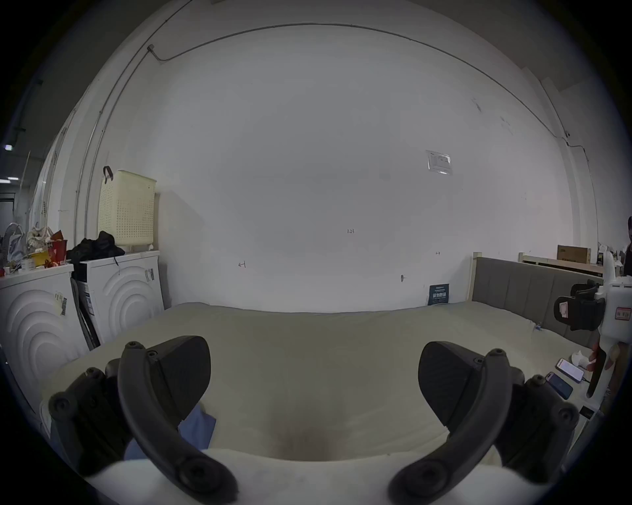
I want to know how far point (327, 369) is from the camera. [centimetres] approx. 51.9 cm
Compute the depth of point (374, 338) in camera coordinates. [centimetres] approx. 71.1 cm
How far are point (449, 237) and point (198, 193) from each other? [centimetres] approx. 169.4 cm
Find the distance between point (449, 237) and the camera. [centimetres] approx. 106.5 cm
